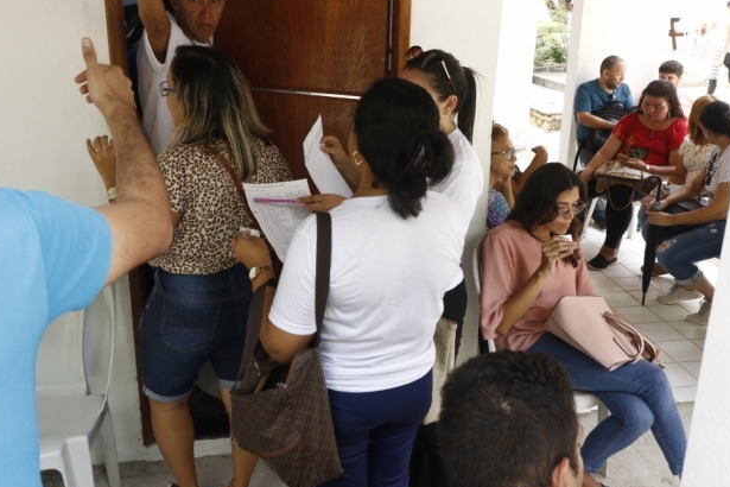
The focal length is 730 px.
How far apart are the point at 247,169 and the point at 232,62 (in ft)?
1.07

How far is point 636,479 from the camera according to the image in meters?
3.06

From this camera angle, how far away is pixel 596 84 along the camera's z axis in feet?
21.7

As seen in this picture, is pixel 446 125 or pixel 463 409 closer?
pixel 463 409

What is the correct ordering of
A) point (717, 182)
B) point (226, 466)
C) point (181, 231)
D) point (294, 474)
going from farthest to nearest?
1. point (717, 182)
2. point (226, 466)
3. point (181, 231)
4. point (294, 474)

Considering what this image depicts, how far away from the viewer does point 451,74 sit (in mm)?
2342

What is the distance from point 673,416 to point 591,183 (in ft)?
11.1

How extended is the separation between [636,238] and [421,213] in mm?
5223

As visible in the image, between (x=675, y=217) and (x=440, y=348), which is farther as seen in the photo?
(x=675, y=217)

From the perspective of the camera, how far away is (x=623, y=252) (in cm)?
602

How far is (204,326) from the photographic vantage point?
234cm

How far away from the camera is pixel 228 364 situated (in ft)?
8.27

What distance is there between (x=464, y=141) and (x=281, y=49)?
0.99 metres

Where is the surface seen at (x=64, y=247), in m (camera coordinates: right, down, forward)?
(-0.37, 0.00, 0.91)

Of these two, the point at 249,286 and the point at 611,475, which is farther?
the point at 611,475

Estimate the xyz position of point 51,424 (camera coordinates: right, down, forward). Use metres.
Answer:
(-1.01, 0.58, 2.41)

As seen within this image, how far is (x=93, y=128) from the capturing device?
8.27 ft

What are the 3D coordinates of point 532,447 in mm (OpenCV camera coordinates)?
(277, 336, 1213)

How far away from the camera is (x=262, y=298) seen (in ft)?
6.27

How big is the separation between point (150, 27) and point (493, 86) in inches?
49.8

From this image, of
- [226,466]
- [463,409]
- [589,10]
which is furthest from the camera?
[589,10]

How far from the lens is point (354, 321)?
1.75 metres

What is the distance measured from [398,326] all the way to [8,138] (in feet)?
5.02
